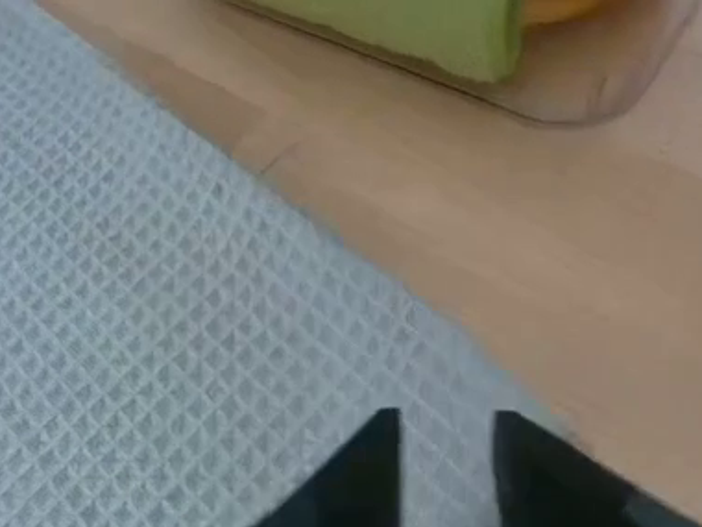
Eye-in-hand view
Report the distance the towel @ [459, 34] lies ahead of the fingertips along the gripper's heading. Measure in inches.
4.3
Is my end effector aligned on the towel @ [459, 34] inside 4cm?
No
